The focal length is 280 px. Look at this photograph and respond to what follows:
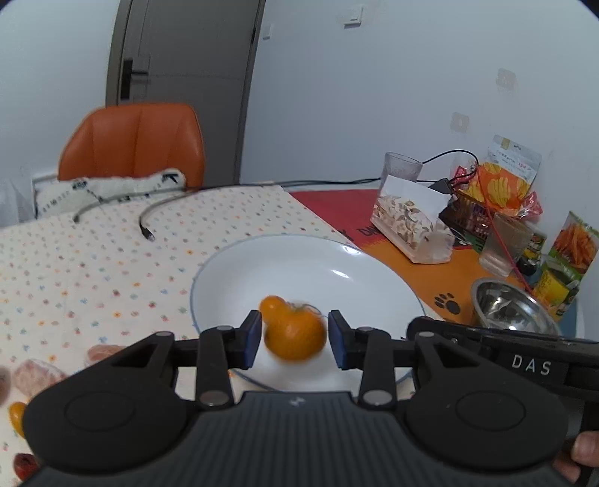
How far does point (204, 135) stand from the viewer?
1.55 metres

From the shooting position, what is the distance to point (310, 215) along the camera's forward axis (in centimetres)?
47.1

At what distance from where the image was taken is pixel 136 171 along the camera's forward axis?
723mm

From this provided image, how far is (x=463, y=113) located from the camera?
0.62m

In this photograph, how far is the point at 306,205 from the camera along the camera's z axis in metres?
0.51

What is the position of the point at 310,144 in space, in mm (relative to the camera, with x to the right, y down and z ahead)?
(61, -477, 1197)

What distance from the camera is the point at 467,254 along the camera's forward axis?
18.32 inches

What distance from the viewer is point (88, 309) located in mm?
210

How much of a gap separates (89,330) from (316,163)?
1126mm

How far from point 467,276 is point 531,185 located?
1.247 feet

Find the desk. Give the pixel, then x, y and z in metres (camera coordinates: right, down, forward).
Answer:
(94,262), at (-0.244, 0.014, 0.270)

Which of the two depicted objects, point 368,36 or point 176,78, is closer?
point 368,36

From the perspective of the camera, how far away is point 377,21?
73.9cm

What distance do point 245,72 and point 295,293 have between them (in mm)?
1686

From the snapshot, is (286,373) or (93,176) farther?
(93,176)

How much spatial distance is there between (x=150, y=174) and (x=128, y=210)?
1.308 ft

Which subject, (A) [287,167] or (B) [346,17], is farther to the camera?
(A) [287,167]

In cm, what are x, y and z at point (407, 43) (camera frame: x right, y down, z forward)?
(36.7, -69.0, 68.4)
